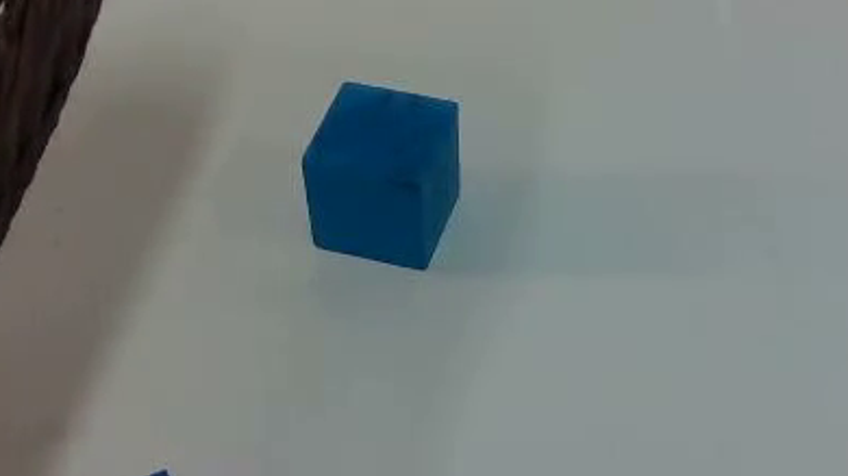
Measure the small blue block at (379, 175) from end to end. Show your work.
Real size ≈ 6.6 cm
Endpoints: (364, 257), (396, 92)
Size in pixels = √((396 − 364)² + (257 − 92)²) = 168 px
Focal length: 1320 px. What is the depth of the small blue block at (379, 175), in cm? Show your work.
Distance = focal length × real size / size in pixels = 1320 × 6.6 / 168 = 51.9 cm
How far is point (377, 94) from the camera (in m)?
0.519
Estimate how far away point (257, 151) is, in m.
0.583
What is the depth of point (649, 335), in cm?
50.1
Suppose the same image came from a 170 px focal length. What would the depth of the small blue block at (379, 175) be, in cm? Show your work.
Distance = focal length × real size / size in pixels = 170 × 6.6 / 168 = 6.7 cm
